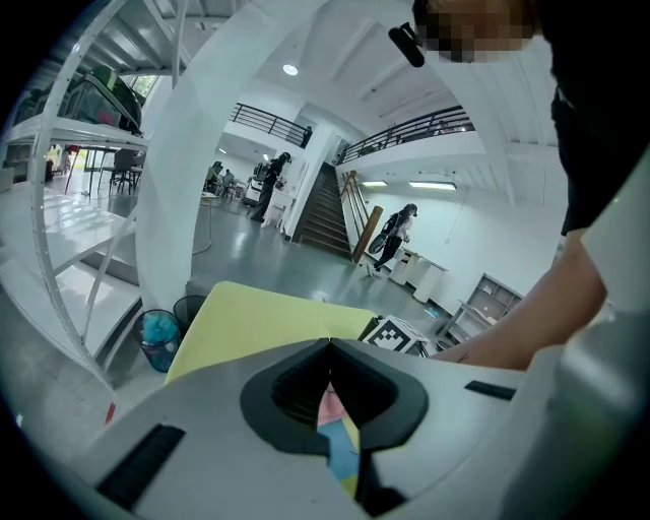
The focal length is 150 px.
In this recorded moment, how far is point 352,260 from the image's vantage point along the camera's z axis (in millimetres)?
3050

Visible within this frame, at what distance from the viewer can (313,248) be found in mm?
2698

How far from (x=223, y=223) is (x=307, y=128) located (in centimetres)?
465.6

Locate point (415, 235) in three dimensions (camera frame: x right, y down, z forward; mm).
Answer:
(2008, -614, 3158)

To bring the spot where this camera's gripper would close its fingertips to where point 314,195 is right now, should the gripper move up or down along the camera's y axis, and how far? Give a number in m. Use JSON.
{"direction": "up", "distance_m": 1.162}

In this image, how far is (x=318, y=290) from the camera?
146.6cm

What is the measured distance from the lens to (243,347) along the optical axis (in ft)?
0.870

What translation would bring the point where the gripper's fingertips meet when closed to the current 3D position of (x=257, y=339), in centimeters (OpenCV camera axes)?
(-15.8, 11.5, 18.9)

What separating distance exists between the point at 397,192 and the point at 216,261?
4287 mm

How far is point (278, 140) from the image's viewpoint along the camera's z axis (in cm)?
424.0

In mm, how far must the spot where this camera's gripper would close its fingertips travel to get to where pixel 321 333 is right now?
321

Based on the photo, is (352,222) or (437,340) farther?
(352,222)

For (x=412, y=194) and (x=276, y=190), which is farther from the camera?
(x=412, y=194)

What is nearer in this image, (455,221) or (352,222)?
(455,221)

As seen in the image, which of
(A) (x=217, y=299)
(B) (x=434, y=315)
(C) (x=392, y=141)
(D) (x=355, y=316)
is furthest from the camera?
(C) (x=392, y=141)

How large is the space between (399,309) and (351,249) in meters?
1.735

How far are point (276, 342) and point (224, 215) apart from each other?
269.9 centimetres

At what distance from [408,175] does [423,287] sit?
2708 millimetres

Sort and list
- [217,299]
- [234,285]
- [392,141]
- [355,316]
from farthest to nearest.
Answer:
[392,141]
[355,316]
[234,285]
[217,299]

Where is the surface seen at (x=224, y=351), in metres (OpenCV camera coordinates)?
(-0.193, 0.170, 0.237)

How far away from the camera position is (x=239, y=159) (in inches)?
165.71

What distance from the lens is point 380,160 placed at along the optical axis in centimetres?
312.1

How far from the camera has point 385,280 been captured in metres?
2.814

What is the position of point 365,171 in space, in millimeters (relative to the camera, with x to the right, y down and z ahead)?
(1083, -2570, 3895)

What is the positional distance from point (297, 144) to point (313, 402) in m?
6.073

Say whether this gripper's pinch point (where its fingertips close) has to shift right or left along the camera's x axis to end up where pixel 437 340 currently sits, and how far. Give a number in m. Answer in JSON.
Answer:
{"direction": "right", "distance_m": 1.555}

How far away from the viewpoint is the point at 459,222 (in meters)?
2.387
